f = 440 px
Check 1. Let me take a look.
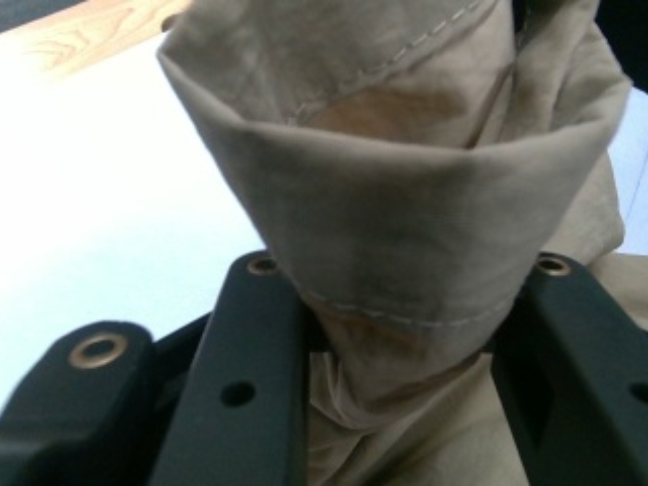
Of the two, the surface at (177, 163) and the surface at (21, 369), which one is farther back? The surface at (177, 163)
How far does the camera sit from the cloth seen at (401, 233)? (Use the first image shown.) About 54 mm
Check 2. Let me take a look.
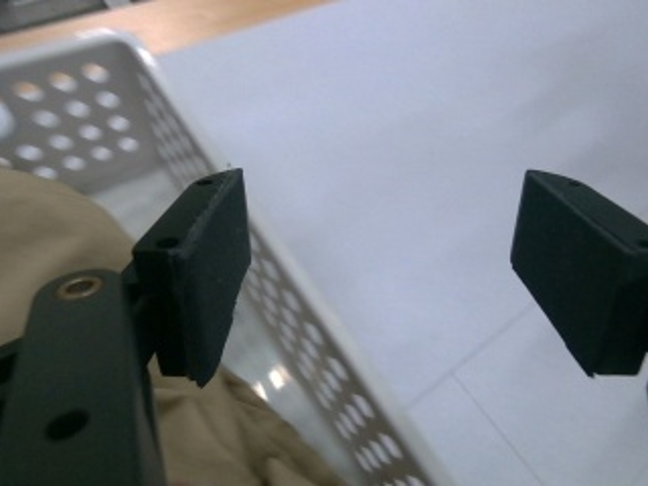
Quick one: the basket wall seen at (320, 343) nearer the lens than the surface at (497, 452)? Yes
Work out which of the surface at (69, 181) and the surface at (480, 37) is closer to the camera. The surface at (69, 181)
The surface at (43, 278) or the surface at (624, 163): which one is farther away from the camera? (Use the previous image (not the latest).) The surface at (624, 163)
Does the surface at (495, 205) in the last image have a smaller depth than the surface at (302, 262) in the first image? No
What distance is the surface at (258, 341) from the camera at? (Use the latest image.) About 223 mm
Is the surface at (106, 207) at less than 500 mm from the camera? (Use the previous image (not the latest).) Yes
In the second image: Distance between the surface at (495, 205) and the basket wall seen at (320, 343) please About 181 mm
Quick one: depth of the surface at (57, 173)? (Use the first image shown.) About 277 mm
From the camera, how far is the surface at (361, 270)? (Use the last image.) About 250 mm
